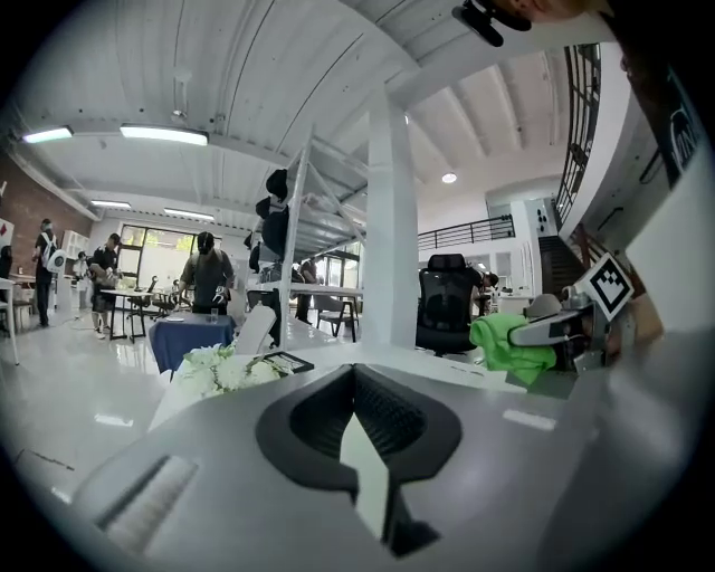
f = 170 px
What's the camera's distance to point [468, 200]? Round it. 463 centimetres
Distance of point [324, 165] from the lens? Round it. 103 centimetres
Depth to point [229, 205], please. Round it. 315 centimetres
